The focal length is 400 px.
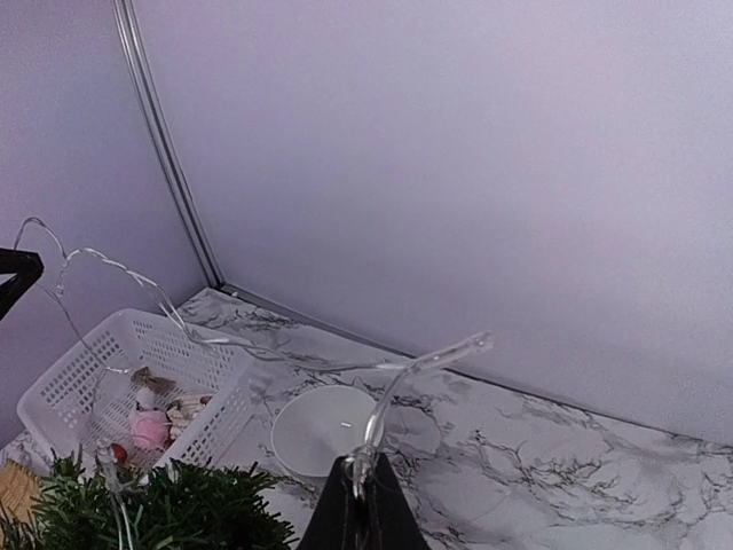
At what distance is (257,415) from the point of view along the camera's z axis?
49.2 cm

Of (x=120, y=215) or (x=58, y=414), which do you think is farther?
(x=120, y=215)

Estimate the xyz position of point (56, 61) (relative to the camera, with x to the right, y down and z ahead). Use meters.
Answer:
(-0.537, -0.377, 0.494)

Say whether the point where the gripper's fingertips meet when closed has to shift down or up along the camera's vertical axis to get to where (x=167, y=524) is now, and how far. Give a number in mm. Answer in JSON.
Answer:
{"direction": "down", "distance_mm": 43}

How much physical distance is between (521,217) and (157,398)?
0.558m

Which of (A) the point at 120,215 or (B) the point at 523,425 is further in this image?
(A) the point at 120,215

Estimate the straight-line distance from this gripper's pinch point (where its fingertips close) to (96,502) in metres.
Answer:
0.112

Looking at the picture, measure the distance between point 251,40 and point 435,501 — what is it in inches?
22.39

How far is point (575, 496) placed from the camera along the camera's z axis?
30.5cm

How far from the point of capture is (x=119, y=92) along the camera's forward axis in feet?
1.999

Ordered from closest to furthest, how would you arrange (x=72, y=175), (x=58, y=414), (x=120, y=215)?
(x=58, y=414)
(x=72, y=175)
(x=120, y=215)

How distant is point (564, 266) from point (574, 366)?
0.409ft

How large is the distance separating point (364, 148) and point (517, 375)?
32.1 cm

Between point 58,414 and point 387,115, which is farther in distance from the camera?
point 58,414

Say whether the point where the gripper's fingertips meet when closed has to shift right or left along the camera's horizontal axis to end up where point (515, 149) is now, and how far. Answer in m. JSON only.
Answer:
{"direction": "right", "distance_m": 0.136}

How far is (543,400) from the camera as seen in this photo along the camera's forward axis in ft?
1.375

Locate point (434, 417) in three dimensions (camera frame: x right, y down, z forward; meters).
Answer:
(0.092, 0.171, 0.438)

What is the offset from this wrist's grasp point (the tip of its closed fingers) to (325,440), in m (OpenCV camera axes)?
(-0.035, 0.138, 0.323)

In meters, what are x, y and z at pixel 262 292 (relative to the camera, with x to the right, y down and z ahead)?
(-0.183, 0.041, 0.759)

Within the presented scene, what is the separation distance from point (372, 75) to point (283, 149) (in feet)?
0.602

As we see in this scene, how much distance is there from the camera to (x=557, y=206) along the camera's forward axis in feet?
1.019

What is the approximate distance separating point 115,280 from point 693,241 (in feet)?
2.879

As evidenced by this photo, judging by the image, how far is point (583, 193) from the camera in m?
0.288

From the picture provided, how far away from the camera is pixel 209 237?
789mm

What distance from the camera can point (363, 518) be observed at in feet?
0.234

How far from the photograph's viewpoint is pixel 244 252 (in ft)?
2.374

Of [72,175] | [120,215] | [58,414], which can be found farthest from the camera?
[120,215]
